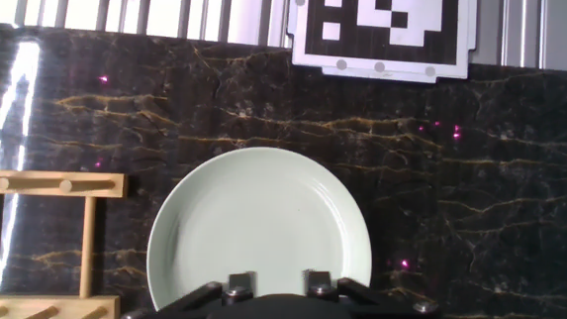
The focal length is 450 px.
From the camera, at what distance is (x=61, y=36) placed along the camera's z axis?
435 millimetres

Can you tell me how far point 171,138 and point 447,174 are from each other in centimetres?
26.9

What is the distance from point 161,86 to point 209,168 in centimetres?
9.9

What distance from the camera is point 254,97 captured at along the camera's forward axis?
1.426ft

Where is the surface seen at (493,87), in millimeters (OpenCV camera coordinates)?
(207, -71, 441)

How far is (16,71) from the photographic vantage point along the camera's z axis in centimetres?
43.1

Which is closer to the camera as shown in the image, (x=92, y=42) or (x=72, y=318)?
(x=72, y=318)

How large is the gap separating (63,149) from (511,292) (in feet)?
1.458

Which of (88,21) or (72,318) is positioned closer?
(72,318)

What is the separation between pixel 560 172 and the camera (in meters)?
0.435

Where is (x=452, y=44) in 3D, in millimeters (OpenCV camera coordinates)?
(166, -113, 438)

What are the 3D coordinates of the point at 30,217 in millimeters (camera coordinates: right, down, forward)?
(-235, 54, 420)

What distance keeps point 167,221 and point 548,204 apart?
362 mm

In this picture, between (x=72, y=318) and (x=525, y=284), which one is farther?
(x=525, y=284)

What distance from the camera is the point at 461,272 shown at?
426 mm

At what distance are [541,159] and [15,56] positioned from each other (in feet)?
1.700

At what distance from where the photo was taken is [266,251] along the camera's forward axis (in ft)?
1.380

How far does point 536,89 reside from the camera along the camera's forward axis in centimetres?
44.1

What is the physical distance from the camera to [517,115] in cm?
43.9

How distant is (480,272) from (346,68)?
0.763ft

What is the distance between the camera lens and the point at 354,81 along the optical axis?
0.439 m
